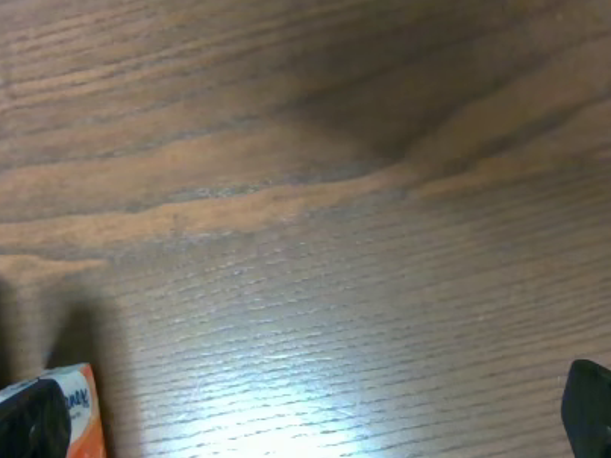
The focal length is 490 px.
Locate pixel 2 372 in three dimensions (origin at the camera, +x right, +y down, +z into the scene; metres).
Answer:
(-0.141, 0.067, 0.226)

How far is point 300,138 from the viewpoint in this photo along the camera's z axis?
214 millimetres

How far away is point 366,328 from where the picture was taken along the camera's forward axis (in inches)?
8.31

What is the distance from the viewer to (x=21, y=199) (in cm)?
22.5

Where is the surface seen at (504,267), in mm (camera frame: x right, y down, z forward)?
(83, 16, 206)

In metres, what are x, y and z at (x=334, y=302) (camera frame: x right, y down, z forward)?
(0.012, 0.032, 0.212)

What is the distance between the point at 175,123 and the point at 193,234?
0.050 m

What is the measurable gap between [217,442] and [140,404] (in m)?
0.039

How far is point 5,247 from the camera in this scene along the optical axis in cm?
22.6

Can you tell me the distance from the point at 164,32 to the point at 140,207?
79mm

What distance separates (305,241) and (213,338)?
0.195ft

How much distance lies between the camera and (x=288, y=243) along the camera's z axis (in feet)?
0.703

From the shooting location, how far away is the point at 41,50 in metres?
0.224

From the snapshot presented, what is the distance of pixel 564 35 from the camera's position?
204 millimetres

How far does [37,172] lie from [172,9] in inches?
3.78

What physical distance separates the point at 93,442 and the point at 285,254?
4.57 inches

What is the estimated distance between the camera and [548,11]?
0.670 feet

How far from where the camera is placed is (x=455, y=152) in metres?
0.208
